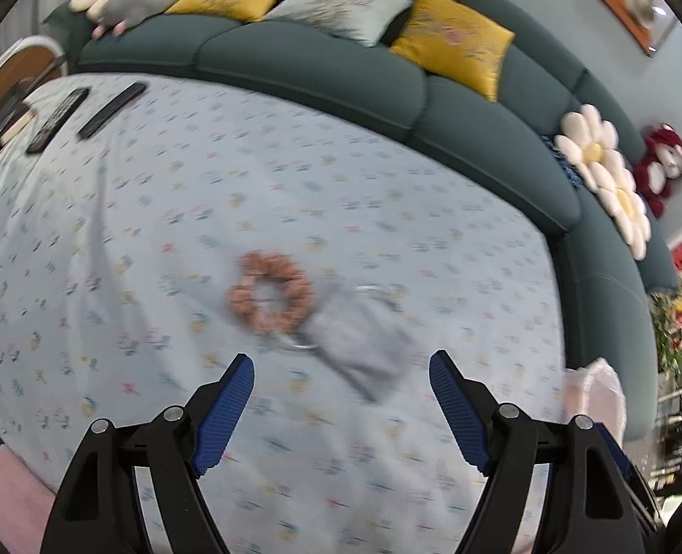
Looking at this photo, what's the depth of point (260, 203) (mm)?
292 millimeters.
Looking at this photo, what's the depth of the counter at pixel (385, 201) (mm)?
350 millimeters.
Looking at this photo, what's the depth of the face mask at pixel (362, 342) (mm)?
257 millimeters.
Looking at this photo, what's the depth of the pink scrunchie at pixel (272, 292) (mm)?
251 millimeters.
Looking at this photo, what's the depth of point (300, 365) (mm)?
231 millimeters.
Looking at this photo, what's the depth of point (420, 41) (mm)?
758 millimeters.
